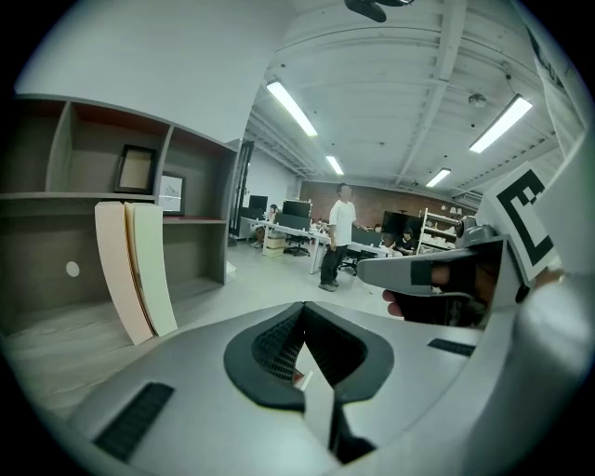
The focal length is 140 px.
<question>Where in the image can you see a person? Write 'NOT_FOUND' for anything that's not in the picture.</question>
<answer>(339, 233)</answer>
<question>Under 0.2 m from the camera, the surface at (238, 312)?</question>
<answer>No</answer>
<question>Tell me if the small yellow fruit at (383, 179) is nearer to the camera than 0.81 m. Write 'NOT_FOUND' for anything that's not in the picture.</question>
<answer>NOT_FOUND</answer>
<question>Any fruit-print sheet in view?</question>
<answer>No</answer>
